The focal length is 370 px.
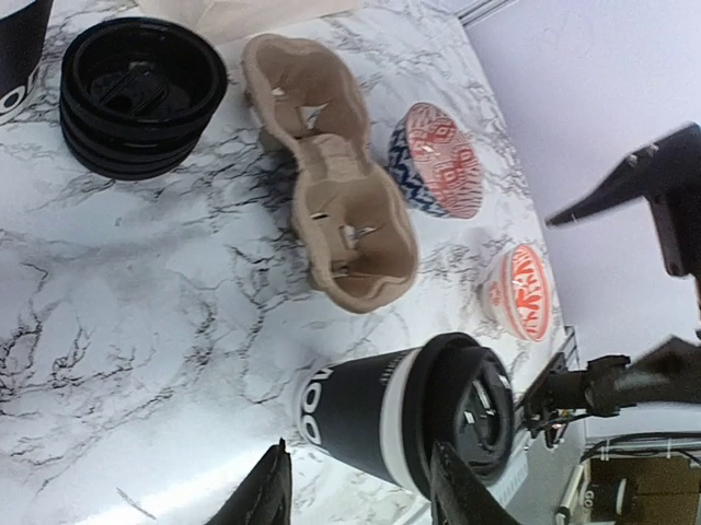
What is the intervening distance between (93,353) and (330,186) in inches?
7.15

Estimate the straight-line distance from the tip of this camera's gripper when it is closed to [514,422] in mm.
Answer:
121

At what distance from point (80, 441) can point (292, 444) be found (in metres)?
0.13

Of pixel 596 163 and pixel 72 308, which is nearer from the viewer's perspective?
pixel 72 308

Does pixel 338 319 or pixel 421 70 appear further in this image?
pixel 421 70

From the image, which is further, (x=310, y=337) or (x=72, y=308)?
(x=310, y=337)

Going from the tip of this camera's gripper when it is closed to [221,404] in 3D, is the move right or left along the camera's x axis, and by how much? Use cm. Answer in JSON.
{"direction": "left", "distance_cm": 8.2}

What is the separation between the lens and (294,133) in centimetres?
27.7

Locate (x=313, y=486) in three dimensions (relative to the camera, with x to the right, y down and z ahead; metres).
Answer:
(-0.030, 0.150, 0.226)

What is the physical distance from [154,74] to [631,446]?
3.089 feet

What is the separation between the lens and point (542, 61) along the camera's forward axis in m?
0.62

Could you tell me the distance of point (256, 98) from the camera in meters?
0.21

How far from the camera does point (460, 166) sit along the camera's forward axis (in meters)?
0.37

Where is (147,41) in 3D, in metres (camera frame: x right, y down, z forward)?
(-0.118, -0.129, 0.157)

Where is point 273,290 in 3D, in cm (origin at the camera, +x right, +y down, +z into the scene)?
(-5.6, 1.4, 24.1)

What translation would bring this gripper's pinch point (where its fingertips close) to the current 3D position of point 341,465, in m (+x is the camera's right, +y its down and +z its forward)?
(-0.013, 0.090, 0.152)

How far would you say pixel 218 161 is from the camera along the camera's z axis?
231mm

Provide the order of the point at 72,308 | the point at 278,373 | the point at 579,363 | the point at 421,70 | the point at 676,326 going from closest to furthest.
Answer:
1. the point at 72,308
2. the point at 278,373
3. the point at 421,70
4. the point at 676,326
5. the point at 579,363

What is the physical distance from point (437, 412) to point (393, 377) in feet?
0.10

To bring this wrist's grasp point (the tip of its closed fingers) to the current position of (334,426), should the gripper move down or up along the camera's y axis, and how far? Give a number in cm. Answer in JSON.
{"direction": "down", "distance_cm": 3.3}

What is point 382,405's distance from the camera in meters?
0.16

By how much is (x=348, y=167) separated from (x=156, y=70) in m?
0.14

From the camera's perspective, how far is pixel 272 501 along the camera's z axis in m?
0.07

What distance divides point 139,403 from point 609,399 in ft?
1.74

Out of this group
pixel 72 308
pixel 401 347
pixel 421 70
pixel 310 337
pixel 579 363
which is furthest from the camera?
pixel 579 363

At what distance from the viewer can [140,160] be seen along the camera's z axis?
0.16 metres

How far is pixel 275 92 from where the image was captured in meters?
0.27
